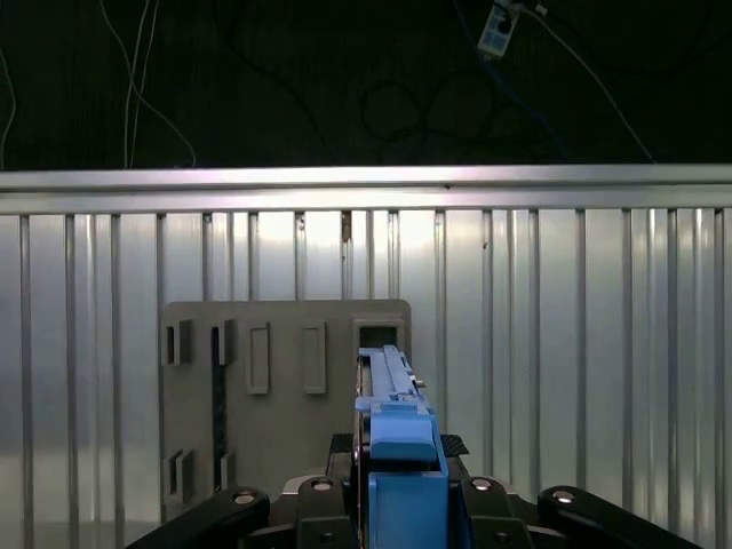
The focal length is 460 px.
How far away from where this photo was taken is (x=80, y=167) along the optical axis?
1244 millimetres

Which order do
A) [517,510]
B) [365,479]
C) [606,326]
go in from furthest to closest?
[606,326], [365,479], [517,510]

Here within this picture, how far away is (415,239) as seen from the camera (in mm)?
388

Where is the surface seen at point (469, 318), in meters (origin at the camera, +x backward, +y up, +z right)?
(-0.388, -0.033, 0.091)

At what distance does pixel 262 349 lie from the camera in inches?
14.69

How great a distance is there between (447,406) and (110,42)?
4.520 feet

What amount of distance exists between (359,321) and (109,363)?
22.5 centimetres

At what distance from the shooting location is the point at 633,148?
122.1 centimetres

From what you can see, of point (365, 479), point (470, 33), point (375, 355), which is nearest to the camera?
point (365, 479)

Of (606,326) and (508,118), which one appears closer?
(606,326)

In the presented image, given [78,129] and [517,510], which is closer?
[517,510]

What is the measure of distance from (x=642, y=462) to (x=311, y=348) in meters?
0.300

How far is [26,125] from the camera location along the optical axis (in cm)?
124.7

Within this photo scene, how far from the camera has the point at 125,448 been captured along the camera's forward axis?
0.390 meters

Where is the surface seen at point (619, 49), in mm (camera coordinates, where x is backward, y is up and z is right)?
(-1214, 622, 693)

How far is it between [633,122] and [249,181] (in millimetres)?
1223

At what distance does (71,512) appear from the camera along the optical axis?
393 millimetres

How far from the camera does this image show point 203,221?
0.392 m

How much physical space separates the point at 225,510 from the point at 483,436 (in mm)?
326

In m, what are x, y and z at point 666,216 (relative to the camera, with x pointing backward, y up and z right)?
(-0.386, 0.054, 0.261)

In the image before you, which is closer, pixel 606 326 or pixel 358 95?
pixel 606 326

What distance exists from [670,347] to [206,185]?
0.423m

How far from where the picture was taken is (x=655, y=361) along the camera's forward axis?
0.387m
